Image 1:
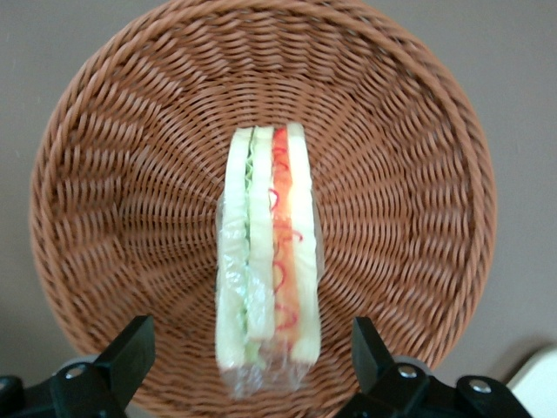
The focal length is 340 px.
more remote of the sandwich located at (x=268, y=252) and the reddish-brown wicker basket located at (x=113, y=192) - the reddish-brown wicker basket
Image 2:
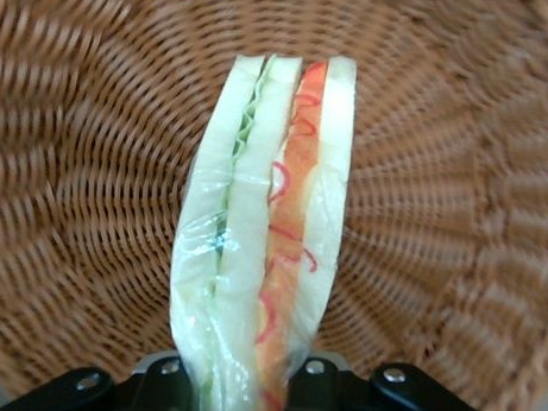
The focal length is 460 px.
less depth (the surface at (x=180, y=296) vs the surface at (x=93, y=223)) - the surface at (x=180, y=296)
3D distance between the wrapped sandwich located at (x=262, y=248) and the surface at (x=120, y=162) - 13.2 centimetres
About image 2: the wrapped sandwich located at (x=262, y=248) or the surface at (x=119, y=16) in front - the wrapped sandwich located at (x=262, y=248)
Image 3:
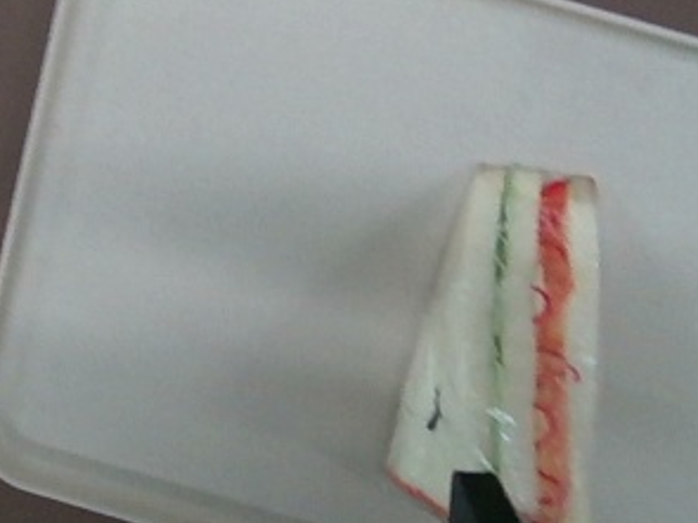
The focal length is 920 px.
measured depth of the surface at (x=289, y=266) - 38.8 centimetres
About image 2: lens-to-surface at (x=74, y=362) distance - 23.5 centimetres
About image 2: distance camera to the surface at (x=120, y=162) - 23.2 centimetres
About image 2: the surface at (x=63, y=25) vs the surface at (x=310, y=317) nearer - the surface at (x=310, y=317)
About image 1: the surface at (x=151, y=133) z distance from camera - 24.3 centimetres
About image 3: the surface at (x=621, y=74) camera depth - 36.7 centimetres
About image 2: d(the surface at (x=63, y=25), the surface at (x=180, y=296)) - 14.6 centimetres
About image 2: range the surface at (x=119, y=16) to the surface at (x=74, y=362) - 17.1 centimetres
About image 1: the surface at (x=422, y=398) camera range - 9.5 centimetres
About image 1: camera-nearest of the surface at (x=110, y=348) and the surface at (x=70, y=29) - the surface at (x=110, y=348)
